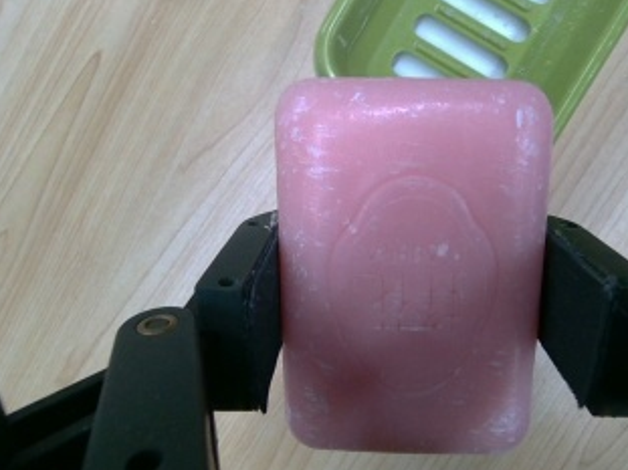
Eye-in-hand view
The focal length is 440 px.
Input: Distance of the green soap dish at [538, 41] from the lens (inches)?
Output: 6.7 inches.
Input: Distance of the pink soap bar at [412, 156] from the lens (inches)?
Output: 2.8 inches.
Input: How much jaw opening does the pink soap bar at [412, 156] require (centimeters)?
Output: 4.6 centimeters.
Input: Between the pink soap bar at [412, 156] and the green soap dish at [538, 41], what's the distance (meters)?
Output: 0.130 meters.
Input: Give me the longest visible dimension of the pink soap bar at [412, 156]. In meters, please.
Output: 0.067 meters.
